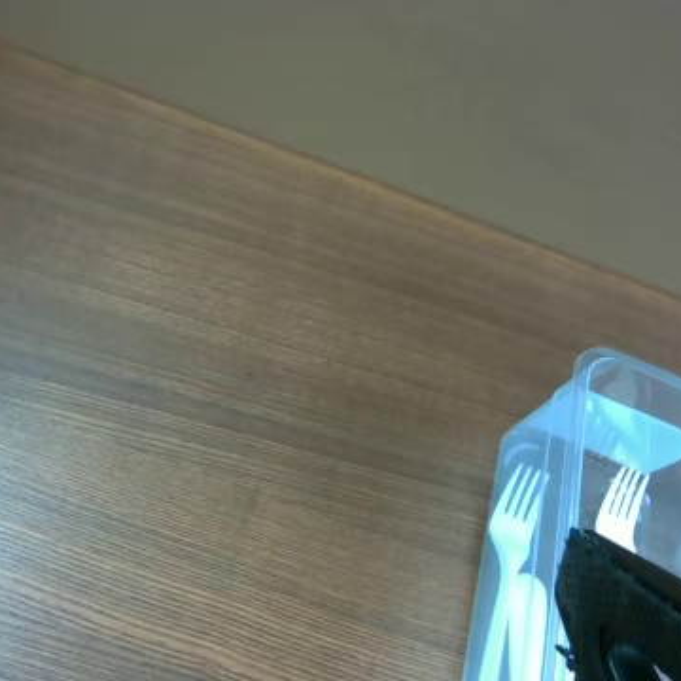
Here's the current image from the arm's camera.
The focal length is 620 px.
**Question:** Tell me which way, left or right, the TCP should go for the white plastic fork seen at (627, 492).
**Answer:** right

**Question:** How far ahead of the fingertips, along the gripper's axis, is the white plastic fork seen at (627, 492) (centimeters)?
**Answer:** roughly 25.5 centimeters

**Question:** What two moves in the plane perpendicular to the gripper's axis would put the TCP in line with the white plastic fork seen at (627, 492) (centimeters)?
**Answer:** right by 24.3 centimeters / down by 20.0 centimeters

